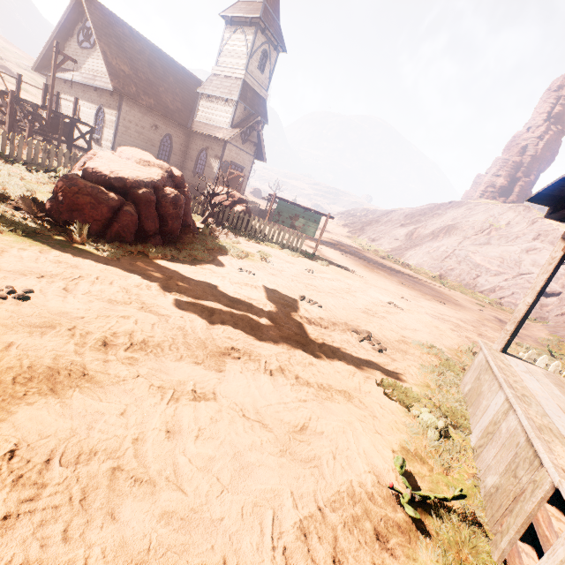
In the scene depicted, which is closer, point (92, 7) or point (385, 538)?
point (385, 538)

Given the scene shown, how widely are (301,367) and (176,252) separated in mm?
4632

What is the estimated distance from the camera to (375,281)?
47.8 feet

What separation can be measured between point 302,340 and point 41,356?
11.5ft

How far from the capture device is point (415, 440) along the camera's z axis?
346 cm

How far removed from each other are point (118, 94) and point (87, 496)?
76.4 feet

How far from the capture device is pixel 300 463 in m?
2.58

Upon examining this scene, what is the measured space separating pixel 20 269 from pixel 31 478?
10.9 feet

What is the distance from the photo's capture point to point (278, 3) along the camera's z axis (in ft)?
72.7

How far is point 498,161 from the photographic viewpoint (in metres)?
59.8

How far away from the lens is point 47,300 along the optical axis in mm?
3521

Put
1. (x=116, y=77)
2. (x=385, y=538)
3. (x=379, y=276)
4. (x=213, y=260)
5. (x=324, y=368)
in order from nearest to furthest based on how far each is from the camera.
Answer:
(x=385, y=538) → (x=324, y=368) → (x=213, y=260) → (x=379, y=276) → (x=116, y=77)

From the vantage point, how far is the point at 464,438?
3.75 meters

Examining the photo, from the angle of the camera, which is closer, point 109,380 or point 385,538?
point 385,538

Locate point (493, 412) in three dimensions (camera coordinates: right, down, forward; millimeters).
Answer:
(2684, 1653, 3586)

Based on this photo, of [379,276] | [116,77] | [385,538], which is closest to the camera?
[385,538]

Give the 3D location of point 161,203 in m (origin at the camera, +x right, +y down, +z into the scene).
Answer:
(-3.01, -1.96, 7.02)

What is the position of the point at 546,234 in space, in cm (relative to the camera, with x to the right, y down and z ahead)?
(2853, -519, 3048)

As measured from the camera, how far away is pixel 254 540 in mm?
1853

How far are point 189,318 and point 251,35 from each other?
25099 mm

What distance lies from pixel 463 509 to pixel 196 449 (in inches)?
101

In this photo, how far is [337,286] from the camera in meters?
10.2

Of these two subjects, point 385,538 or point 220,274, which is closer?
point 385,538
